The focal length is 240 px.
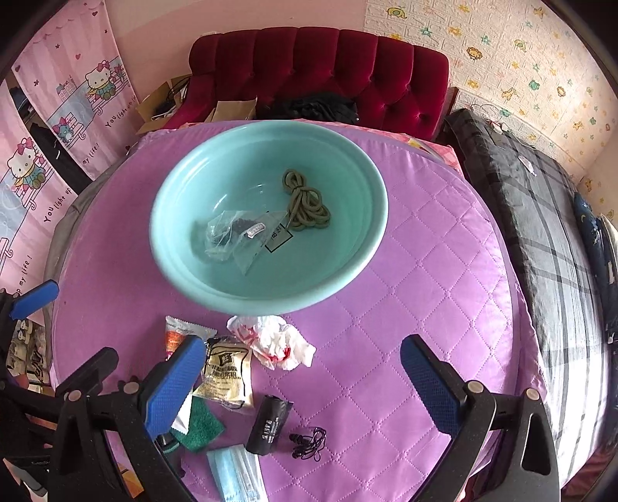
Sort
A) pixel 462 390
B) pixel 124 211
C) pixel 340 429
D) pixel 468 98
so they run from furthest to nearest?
pixel 468 98 > pixel 124 211 > pixel 340 429 > pixel 462 390

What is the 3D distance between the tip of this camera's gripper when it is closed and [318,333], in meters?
0.150

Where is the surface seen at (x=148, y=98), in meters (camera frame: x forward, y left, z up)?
(0.824, 0.846, 0.916)

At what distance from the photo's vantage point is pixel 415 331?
26.4 centimetres

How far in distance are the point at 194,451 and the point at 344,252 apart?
31.5 centimetres

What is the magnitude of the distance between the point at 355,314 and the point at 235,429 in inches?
8.04

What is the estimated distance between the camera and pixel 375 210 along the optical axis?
0.763 feet

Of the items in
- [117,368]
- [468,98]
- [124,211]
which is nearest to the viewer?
[117,368]

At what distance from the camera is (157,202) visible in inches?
9.31

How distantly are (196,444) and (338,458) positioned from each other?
17.1 centimetres

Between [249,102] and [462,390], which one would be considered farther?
[249,102]

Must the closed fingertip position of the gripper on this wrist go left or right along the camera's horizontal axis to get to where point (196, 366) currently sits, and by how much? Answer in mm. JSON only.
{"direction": "left", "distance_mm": 52}

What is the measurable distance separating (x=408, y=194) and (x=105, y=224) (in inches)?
21.86

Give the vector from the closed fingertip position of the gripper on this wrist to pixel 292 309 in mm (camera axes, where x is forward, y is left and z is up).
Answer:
(62, 11, 3)

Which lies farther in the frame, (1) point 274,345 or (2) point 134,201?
(2) point 134,201

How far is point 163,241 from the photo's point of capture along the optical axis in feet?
0.730

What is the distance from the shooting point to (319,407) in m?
0.236

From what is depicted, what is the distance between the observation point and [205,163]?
0.288 metres

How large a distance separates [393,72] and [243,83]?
68.1 centimetres

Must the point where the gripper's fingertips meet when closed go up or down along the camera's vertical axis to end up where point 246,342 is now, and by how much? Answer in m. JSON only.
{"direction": "down", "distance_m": 0.040}

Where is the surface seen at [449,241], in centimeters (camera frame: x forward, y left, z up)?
(31.1, -21.9, 3.9)

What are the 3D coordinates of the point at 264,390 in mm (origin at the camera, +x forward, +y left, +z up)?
(248, 48, -143)

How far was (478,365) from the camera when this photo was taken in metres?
0.236

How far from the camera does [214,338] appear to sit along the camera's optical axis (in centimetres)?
25.5

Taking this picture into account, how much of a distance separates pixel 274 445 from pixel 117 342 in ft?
0.866

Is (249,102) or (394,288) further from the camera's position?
(249,102)

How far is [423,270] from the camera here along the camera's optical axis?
0.296 metres
